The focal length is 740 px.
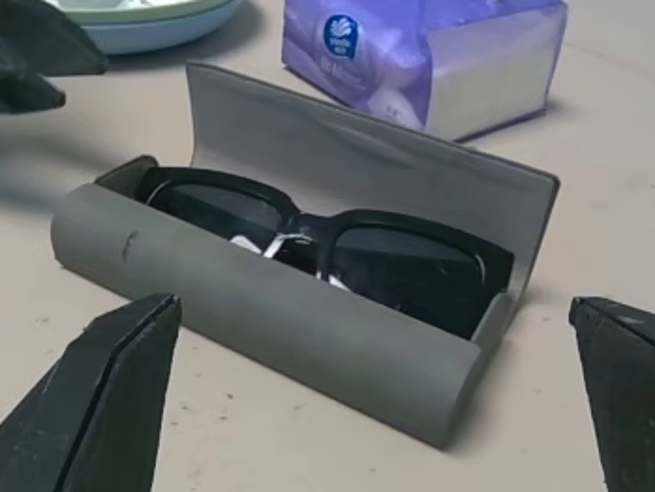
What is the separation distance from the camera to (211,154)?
0.305 m

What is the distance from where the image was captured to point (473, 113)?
0.365 metres

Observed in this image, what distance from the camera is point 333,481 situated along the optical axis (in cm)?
19.9

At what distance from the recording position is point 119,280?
0.246 metres

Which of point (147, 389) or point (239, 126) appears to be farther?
point (239, 126)

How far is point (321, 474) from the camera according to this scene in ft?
0.659

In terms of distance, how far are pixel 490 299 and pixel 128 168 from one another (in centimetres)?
13.8

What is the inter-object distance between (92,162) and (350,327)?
6.28 inches

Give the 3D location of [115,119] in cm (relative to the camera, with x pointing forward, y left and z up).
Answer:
(35.0, 10.1, 6.1)

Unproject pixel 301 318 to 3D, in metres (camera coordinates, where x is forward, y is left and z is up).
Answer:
(0.220, 0.008, -0.022)

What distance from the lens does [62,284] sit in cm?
25.1

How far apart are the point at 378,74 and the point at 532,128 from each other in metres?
0.095

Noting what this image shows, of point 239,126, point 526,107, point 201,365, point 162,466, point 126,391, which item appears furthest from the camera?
point 526,107

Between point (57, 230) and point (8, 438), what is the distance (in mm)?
180

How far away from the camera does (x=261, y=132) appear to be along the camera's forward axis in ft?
0.943

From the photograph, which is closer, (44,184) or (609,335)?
(609,335)

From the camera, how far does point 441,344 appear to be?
20.8 centimetres
